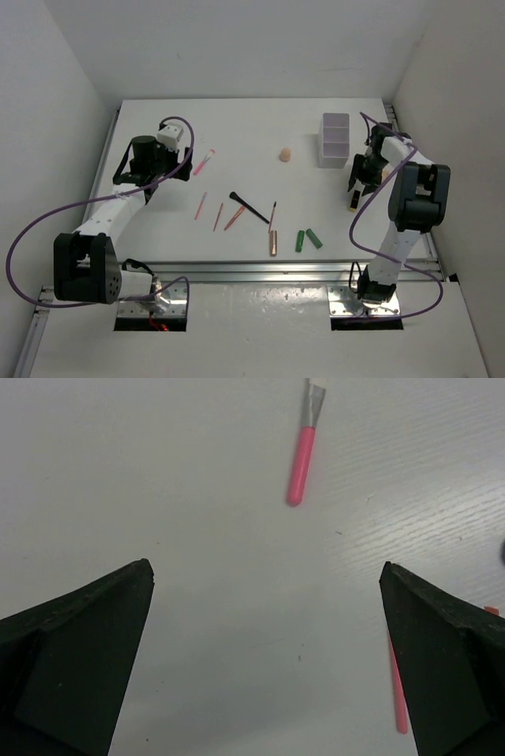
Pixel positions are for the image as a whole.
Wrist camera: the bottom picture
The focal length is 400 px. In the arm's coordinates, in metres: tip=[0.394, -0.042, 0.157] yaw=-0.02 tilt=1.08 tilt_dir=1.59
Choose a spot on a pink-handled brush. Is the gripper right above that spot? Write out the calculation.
Pink-handled brush: at (306, 437)
Spot straight below the gripper: (291, 585)
Error right in the picture ≈ 0.014 m
Error up in the picture ≈ 0.108 m
Picture right, in the arm's axes = (cos(yaw), sin(yaw)) = (cos(-0.02), sin(-0.02)) = (1.000, -0.020)
Picture up, in the arm's axes = (-sin(yaw), cos(yaw)) = (0.020, 1.000)
Move = error right × picture right + error up × picture up = 0.014 × (1.000, -0.020) + 0.108 × (0.020, 1.000) = (0.016, 0.108) m
Target = tip + move = (0.394, -0.042) + (0.016, 0.108) = (0.410, 0.066) m
Length of the move = √(0.016² + 0.108²) = 0.109 m
Lined up (within 0.02 m)? 0.109 ≥ 0.02, so no
